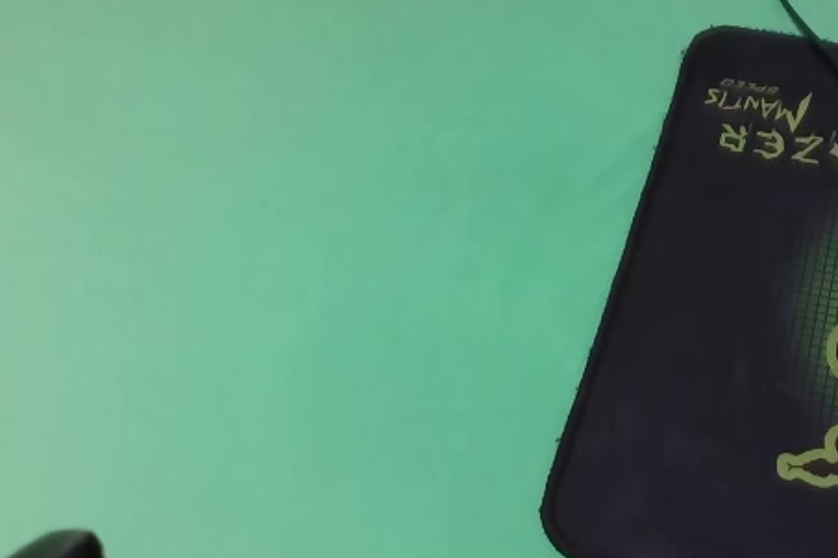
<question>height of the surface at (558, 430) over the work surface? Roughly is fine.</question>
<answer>0 cm</answer>
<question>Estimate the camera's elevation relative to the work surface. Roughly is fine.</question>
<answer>35 cm</answer>
